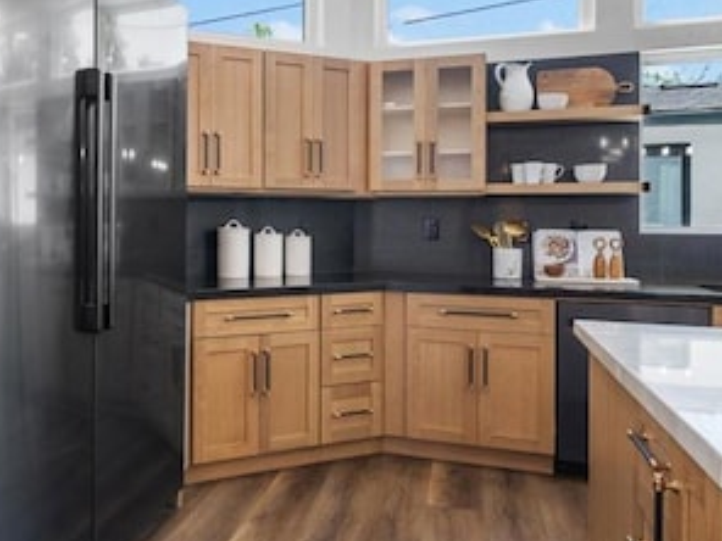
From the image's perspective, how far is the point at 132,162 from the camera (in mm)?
2505

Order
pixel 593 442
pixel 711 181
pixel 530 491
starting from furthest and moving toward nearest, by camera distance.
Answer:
pixel 711 181
pixel 530 491
pixel 593 442

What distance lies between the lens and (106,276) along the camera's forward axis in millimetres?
2200

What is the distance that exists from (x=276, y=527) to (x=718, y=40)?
346cm

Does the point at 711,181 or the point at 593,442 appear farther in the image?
the point at 711,181

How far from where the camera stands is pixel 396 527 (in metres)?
3.17

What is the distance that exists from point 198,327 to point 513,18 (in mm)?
2714

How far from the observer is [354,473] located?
383 cm

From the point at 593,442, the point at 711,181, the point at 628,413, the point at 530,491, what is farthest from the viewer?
the point at 711,181

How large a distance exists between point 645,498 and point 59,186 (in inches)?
63.2

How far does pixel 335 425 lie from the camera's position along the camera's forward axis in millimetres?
3929

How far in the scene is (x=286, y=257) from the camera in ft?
14.0

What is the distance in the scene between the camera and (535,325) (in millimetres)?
3929

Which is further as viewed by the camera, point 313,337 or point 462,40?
point 462,40

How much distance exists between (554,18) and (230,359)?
2790mm

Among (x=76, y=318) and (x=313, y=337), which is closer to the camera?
(x=76, y=318)

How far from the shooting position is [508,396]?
3955 millimetres

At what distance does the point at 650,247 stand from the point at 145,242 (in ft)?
9.80

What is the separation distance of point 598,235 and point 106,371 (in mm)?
3033

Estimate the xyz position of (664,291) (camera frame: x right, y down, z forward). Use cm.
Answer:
(139, 8, 393)

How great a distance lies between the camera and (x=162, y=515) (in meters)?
2.85

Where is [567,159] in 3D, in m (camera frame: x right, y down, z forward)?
(1.12, -0.65, 4.48)

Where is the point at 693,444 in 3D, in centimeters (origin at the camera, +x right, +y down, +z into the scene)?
(49, 26, 129)
